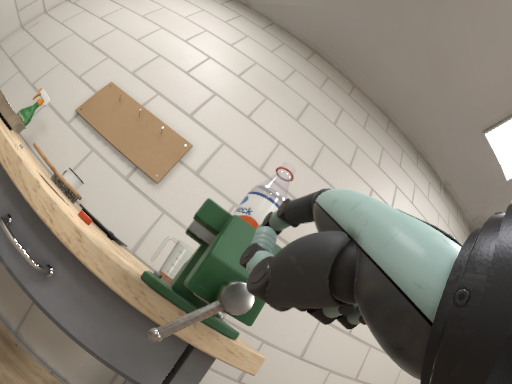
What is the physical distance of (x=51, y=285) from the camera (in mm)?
263

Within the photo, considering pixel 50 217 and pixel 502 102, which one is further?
pixel 502 102

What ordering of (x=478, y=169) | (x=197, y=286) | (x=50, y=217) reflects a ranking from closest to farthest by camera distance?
(x=197, y=286), (x=50, y=217), (x=478, y=169)

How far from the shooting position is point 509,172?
131.6 centimetres

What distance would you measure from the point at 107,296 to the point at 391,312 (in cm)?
38.8

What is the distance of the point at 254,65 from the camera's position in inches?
56.65

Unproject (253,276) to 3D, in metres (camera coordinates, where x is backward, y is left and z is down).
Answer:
(-0.109, 0.001, 0.040)

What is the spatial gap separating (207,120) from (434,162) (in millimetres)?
2117

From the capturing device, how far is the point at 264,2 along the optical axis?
1603 millimetres

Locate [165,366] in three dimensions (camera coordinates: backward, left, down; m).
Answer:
(-0.292, 0.144, 0.278)

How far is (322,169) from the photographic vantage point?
4.412 feet

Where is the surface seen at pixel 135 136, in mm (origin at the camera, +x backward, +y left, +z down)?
(-982, 551, -254)

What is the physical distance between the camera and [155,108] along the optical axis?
1.080 metres

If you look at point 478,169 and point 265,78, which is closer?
point 265,78

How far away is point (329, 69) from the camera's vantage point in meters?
1.768

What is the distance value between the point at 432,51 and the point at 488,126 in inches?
31.86

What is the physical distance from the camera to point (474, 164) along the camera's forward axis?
1.587m

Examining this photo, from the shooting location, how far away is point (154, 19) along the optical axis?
1280 millimetres

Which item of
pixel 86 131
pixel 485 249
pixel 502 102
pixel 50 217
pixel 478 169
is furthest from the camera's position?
pixel 478 169

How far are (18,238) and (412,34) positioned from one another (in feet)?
7.163

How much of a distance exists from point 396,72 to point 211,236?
195.4 centimetres

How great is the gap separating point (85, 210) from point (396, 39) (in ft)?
6.844

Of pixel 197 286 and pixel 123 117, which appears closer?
pixel 197 286
